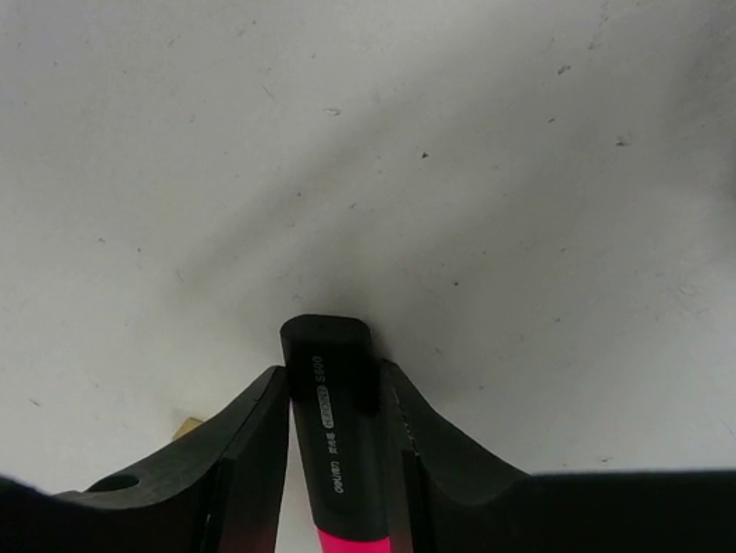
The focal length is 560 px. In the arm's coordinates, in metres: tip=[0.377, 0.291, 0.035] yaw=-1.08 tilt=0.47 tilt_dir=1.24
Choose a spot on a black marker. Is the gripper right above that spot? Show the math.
Black marker: pixel (328, 350)
Where the gripper would land: (335, 375)
Offset right in the picture ≈ 0.000 m
Offset up in the picture ≈ 0.011 m
Picture right, in the arm's axes = (cos(yaw), sin(yaw)) = (cos(-1.08), sin(-1.08)) = (0.471, -0.882)
Picture up, in the arm's axes = (-sin(yaw), cos(yaw)) = (0.882, 0.471)
Move = offset right × picture right + offset up × picture up = 0.000 × (0.471, -0.882) + 0.011 × (0.882, 0.471) = (0.010, 0.005) m
Goal = tip + move = (0.377, 0.291) + (0.010, 0.005) = (0.387, 0.296) m
Distance to move = √(0.010² + 0.005²) = 0.011 m
Lined up (within 0.02 m)? 0.011 < 0.02, so yes
